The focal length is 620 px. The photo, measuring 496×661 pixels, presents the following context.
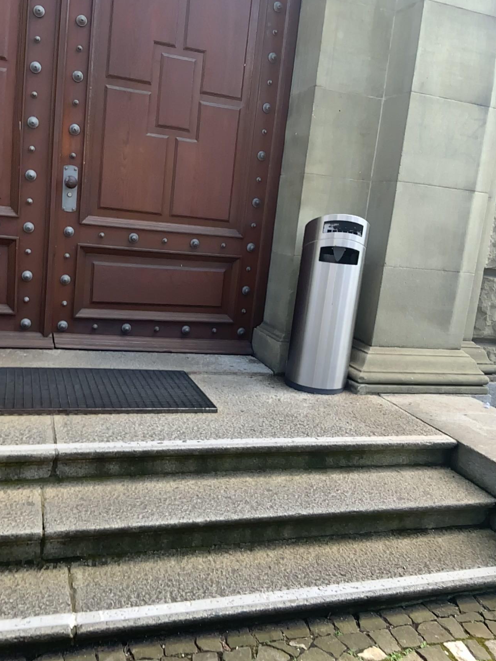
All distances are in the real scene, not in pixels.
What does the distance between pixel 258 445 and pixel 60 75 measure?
2.45 meters

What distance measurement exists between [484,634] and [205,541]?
1.07 metres

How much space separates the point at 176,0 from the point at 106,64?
59 centimetres

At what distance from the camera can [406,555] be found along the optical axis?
258 cm

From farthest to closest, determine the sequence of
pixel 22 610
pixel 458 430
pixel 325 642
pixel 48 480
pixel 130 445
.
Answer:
pixel 458 430, pixel 130 445, pixel 48 480, pixel 325 642, pixel 22 610

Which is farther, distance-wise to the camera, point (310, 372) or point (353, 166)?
point (353, 166)

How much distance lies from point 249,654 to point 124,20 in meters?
3.45

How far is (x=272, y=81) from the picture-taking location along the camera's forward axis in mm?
4078

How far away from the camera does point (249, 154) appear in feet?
13.6

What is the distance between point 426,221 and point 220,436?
2.01 m

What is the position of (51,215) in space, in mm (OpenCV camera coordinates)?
(-1196, -701, 3753)

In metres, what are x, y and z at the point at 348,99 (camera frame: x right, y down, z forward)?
(0.62, -1.44, 3.83)

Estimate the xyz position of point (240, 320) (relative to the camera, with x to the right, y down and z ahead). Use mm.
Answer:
(-53, -74, 4405)

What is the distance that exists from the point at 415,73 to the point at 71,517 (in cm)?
309

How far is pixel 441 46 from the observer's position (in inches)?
143

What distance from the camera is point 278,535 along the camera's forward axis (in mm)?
2567

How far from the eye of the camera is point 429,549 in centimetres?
264

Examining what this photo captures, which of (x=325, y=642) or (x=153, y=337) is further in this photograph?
(x=153, y=337)

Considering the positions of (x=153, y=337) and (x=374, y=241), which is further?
(x=153, y=337)

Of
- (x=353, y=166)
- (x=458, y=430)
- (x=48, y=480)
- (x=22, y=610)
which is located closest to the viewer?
(x=22, y=610)

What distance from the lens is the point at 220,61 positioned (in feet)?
13.0

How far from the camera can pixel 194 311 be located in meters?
4.27

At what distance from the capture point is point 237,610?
2143 millimetres
